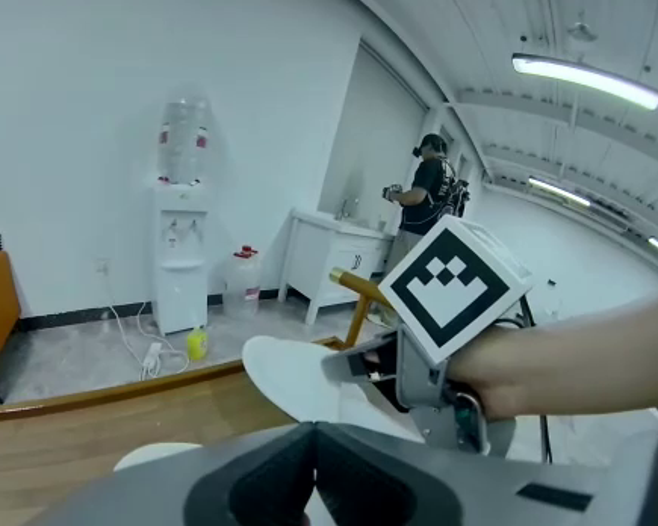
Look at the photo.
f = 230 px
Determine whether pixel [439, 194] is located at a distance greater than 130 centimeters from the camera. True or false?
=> True
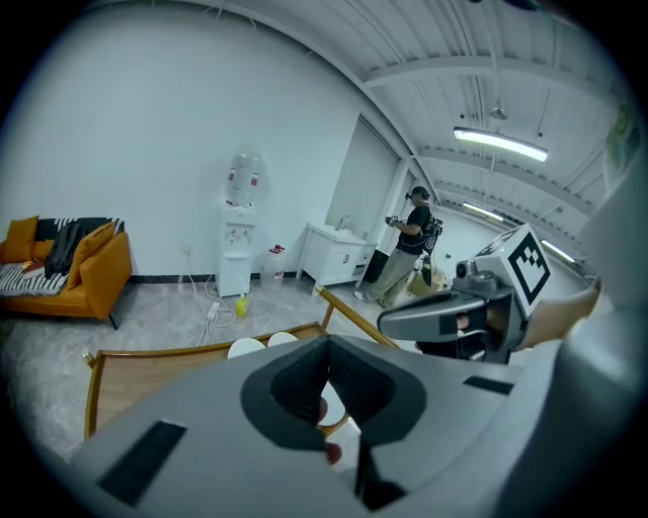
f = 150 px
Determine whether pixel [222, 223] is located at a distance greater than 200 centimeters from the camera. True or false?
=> False
